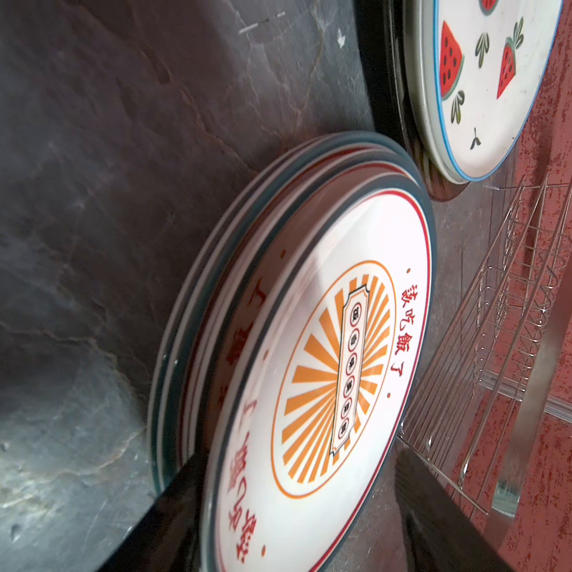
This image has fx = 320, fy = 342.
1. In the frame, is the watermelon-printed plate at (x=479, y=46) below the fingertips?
no
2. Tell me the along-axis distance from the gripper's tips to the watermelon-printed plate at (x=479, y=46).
approx. 18.1cm
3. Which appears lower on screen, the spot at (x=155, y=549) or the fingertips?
the spot at (x=155, y=549)
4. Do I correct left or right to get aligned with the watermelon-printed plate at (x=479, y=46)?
right
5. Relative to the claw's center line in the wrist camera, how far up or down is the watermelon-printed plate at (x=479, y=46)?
12.2cm up
